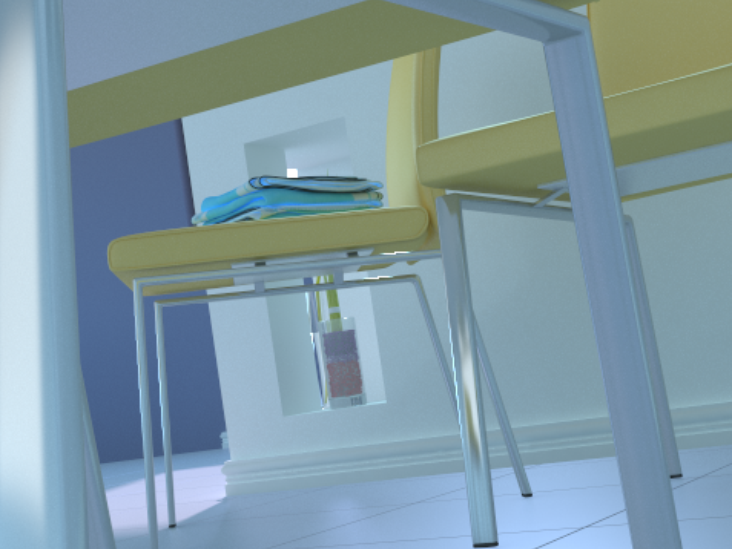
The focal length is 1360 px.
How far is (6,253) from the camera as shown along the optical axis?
33 cm

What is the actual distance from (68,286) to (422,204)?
1429mm

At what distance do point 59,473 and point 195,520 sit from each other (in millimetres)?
1747

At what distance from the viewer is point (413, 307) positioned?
2.27m

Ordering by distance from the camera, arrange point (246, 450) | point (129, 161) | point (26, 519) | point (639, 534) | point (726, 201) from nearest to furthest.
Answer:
1. point (26, 519)
2. point (639, 534)
3. point (726, 201)
4. point (246, 450)
5. point (129, 161)

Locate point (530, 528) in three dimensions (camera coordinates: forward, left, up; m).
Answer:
(1.33, -0.16, -0.25)

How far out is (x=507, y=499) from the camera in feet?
5.44

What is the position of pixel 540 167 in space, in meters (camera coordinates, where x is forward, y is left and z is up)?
(1.25, -0.16, 0.10)

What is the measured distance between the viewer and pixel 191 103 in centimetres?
78

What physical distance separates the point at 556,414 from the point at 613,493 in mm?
582

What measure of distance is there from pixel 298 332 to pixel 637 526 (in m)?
1.83

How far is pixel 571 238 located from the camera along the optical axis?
2.12 meters

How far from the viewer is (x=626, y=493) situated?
2.23ft

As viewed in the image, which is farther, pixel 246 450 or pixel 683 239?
pixel 246 450

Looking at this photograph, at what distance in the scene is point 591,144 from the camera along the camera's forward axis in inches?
26.6

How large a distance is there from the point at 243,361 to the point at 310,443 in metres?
0.20

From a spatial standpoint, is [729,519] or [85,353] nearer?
[729,519]

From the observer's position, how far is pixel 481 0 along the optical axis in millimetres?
571

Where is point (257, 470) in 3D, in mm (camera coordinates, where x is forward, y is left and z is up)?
(2416, 195, -350)

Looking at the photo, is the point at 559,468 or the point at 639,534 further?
the point at 559,468

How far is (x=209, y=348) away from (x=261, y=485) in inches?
113

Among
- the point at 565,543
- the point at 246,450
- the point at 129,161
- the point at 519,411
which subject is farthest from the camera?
the point at 129,161

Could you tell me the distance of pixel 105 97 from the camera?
2.40 ft
